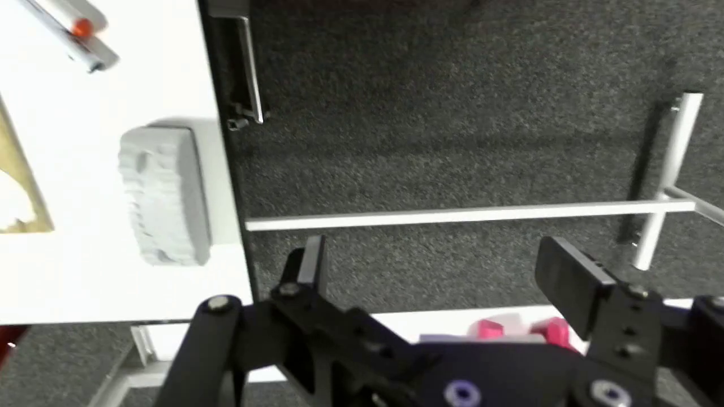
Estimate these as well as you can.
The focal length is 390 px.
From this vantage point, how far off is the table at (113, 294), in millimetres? I'd say 448 mm.
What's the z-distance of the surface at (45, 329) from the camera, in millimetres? About 1406 mm from the camera.
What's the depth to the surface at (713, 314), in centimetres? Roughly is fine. Roughly 10 cm from the viewpoint.
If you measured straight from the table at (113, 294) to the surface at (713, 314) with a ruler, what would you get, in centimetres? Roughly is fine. Just about 52 cm.
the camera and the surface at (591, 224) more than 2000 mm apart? no
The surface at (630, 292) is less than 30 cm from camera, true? yes
